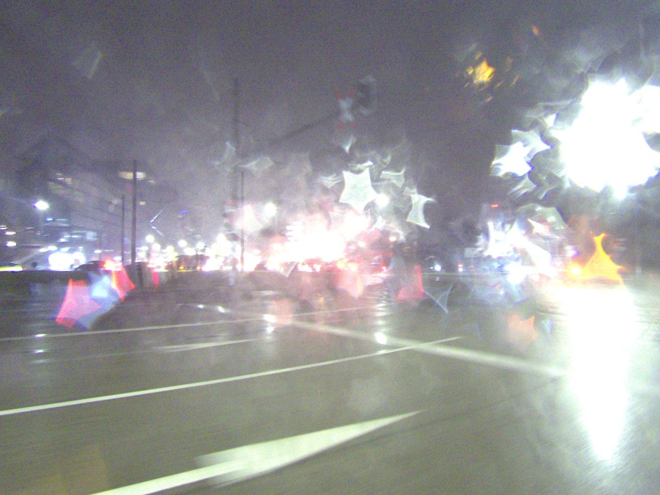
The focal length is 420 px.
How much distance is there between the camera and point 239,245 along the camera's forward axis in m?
17.5

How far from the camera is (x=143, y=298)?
12.5 metres

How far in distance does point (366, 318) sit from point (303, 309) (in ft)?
6.74

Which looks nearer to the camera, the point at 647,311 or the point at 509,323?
the point at 509,323

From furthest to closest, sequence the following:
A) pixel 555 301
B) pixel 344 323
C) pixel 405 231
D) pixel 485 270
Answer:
pixel 405 231
pixel 485 270
pixel 555 301
pixel 344 323

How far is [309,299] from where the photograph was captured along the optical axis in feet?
43.7

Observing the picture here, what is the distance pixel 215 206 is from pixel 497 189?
3631 cm

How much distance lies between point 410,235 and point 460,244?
24.2ft

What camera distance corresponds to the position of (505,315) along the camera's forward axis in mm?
10420

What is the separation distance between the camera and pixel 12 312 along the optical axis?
9.88 meters

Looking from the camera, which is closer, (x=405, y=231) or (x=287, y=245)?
(x=405, y=231)

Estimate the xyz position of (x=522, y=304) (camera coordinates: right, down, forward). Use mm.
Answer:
(5917, 1681, 13044)

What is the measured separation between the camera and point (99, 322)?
8596 millimetres

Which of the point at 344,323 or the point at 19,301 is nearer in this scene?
the point at 344,323

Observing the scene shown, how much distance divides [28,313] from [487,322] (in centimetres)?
1072

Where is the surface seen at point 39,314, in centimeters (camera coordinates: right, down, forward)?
(-681, 150, 958)

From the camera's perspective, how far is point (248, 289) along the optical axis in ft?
57.4

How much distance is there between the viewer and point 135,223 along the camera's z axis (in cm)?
3179

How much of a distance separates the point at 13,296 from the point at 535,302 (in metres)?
16.1

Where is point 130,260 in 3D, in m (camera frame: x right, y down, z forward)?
(-15.24, 0.93, 31.49)

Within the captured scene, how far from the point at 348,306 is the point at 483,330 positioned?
423 cm

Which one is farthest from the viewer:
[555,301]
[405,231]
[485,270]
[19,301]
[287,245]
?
[287,245]

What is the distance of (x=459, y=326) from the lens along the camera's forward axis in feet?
28.4
